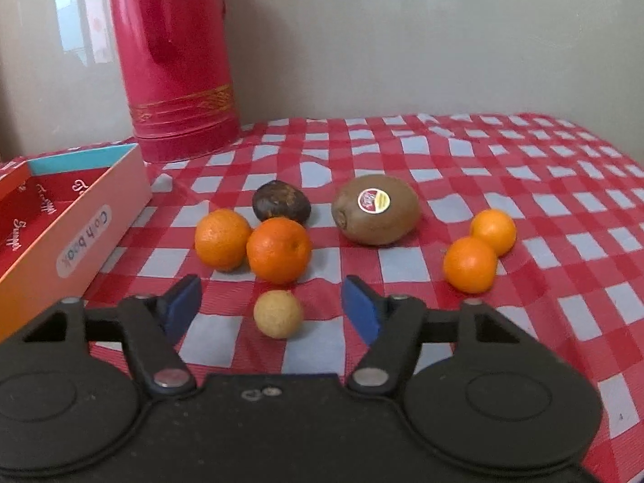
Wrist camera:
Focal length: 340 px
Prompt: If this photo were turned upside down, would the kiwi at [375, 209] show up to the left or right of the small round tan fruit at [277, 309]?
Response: left

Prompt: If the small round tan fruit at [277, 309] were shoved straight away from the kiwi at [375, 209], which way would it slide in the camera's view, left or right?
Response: left

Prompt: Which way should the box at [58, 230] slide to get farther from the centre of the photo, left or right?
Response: left

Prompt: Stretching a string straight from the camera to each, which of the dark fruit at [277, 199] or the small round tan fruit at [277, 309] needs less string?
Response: the small round tan fruit

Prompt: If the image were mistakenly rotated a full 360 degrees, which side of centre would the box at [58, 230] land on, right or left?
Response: left

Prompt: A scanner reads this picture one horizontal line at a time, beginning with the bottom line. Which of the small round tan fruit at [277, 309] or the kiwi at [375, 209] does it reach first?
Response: the small round tan fruit

